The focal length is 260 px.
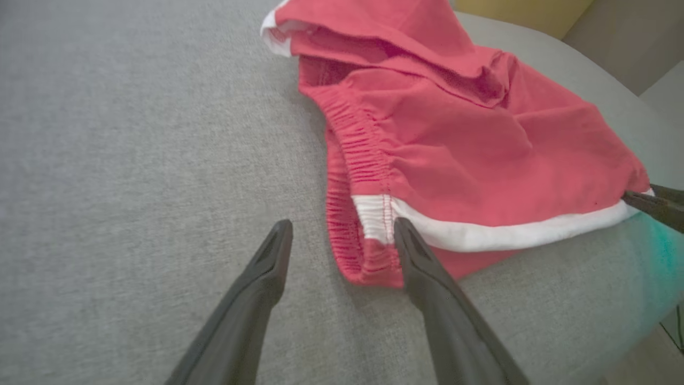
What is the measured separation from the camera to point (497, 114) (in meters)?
0.152

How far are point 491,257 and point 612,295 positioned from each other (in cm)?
12.1

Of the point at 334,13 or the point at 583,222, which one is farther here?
the point at 583,222

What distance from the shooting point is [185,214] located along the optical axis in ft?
0.402

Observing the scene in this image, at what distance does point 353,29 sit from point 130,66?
145 millimetres

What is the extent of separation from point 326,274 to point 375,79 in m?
0.102

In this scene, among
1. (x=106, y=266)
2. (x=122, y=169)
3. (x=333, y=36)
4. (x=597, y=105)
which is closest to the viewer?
(x=106, y=266)

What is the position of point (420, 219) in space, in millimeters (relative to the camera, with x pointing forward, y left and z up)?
(118, -35, -7)

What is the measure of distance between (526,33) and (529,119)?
1.151 ft

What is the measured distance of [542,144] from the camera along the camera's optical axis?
0.197m

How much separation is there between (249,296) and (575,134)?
0.260 meters

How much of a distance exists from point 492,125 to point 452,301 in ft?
0.418

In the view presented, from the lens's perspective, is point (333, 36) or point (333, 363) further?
point (333, 36)

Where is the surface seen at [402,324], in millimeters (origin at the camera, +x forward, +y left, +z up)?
(128, -30, -59)

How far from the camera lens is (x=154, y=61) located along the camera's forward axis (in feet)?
0.554

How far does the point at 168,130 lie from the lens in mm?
142

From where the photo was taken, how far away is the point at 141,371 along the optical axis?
94 mm

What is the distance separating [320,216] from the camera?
13.9 centimetres

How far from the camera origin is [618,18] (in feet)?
1.969

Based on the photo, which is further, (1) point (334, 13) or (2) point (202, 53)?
(2) point (202, 53)

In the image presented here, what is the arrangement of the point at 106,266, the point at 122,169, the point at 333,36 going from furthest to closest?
the point at 333,36, the point at 122,169, the point at 106,266

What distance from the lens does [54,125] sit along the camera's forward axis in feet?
0.423

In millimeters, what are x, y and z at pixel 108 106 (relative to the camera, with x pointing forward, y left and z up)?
(142, 132, 55)
